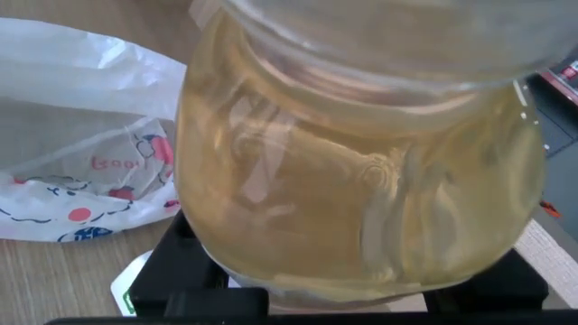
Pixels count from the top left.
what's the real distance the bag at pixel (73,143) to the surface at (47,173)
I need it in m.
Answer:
Roughly 0.05 m.
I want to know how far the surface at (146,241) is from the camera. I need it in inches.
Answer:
Roughly 12 in.
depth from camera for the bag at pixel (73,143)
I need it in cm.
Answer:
Roughly 32 cm.
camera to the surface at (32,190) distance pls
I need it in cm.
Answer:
Roughly 20 cm.
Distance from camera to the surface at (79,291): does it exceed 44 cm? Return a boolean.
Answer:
False
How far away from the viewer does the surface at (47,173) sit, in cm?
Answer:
Roughly 28 cm.
